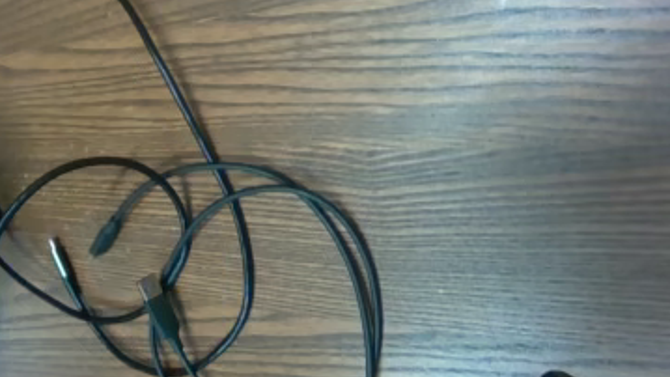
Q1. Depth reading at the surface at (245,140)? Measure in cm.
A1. Roughly 32.3 cm

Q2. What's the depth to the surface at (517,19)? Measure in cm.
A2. Roughly 26.1 cm

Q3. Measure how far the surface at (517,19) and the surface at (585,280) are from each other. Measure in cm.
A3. Roughly 11.4 cm

